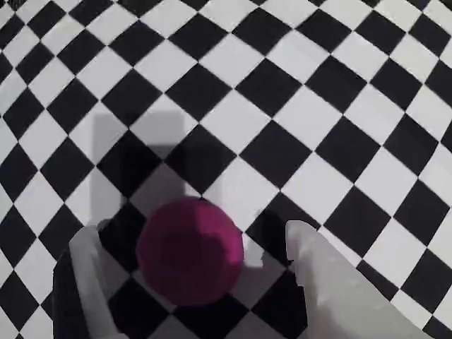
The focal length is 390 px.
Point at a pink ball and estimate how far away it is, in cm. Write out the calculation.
Location: (189, 251)
Endpoints: (147, 222), (235, 282)
Size in pixels = √((235 − 147)² + (282 − 222)²) = 107 px
Real size ≈ 3.2 cm
Distance from the camera = focal length × real size ÷ size in pixels = 390 × 3.2 ÷ 107 = 11.7 cm
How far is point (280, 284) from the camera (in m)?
0.132
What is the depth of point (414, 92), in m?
0.156
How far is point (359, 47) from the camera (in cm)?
16.2
